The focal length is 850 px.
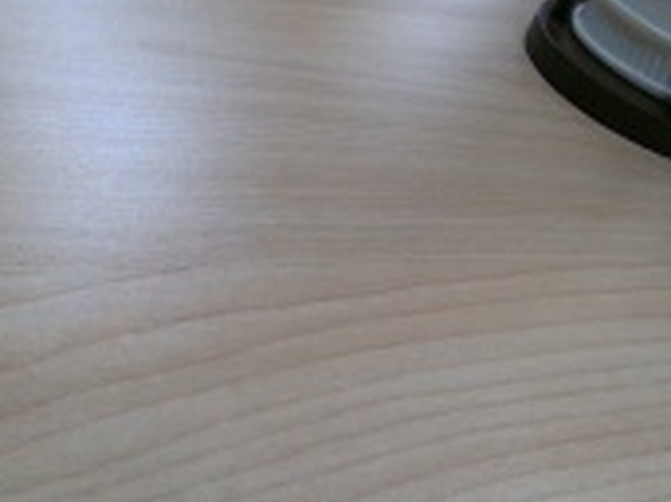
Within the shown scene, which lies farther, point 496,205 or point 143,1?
point 143,1

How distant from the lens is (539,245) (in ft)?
0.764

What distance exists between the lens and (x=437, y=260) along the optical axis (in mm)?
211

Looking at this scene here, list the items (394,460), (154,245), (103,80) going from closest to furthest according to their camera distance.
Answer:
(394,460)
(154,245)
(103,80)

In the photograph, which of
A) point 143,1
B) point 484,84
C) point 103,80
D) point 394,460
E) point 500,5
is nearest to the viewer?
point 394,460

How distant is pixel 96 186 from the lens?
0.620ft

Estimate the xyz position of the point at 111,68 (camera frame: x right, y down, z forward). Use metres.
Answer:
(-0.061, -0.050, 0.229)

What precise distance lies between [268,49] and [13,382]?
155 mm

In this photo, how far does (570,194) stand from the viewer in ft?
0.854

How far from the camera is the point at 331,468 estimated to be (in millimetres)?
152

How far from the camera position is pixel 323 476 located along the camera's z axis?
5.89 inches

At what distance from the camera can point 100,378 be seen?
0.149 metres

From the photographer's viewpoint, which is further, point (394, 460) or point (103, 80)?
point (103, 80)

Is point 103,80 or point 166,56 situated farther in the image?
point 166,56

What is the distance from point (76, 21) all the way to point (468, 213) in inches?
4.86

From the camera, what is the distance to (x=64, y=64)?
0.731 feet

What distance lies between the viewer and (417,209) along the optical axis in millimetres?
227

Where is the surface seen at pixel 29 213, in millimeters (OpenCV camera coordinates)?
(-65, -8, 175)

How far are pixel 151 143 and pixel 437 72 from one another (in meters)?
0.121

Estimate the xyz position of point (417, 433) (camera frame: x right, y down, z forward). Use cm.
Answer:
(1.5, 3.5, 16.6)

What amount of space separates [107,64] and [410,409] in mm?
127

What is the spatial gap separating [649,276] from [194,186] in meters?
0.125

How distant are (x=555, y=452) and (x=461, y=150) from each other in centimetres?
10.9
